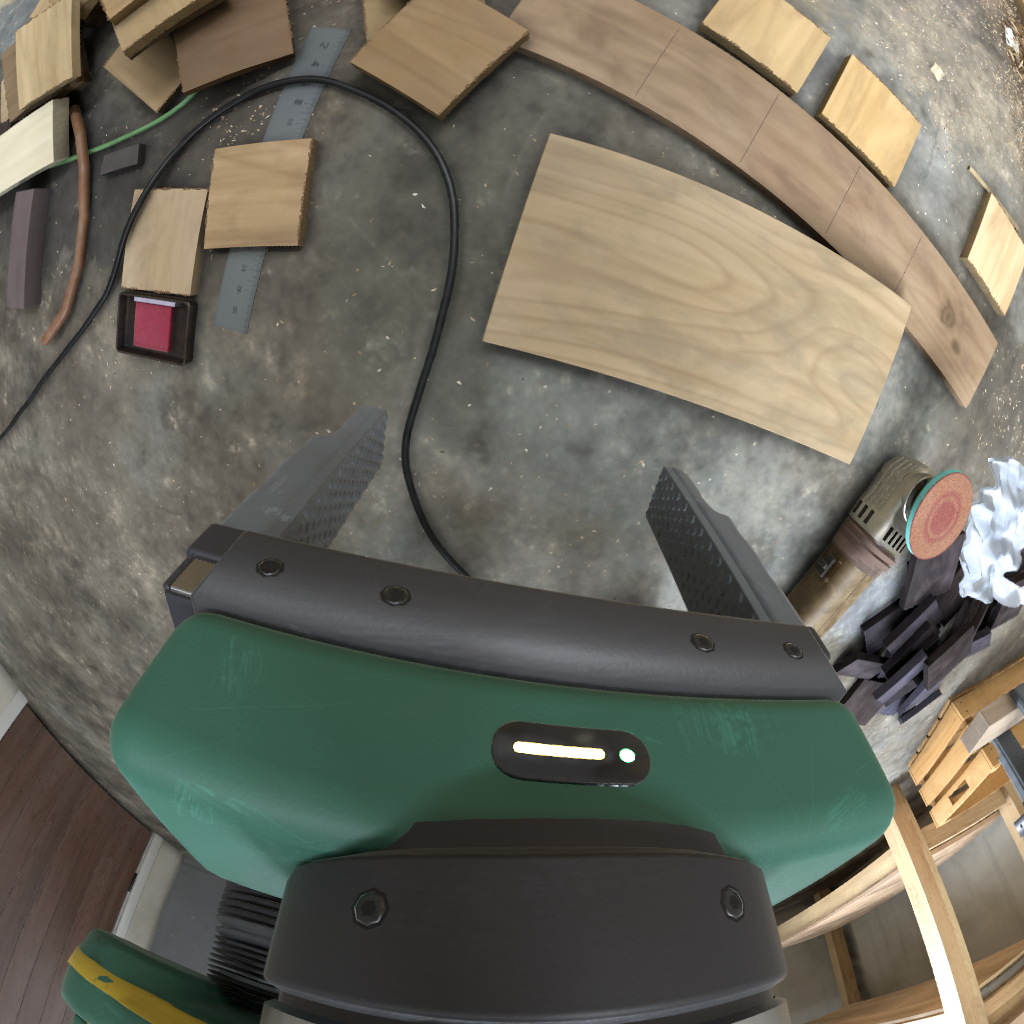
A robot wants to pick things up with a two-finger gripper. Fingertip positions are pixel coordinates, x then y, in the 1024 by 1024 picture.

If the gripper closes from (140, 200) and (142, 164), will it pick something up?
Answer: No

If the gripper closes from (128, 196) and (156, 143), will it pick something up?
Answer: No

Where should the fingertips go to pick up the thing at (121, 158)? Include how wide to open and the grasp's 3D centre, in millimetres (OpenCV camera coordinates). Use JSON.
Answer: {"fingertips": [[122, 180], [127, 140]], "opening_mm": 45, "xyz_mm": [-391, -355, 264]}

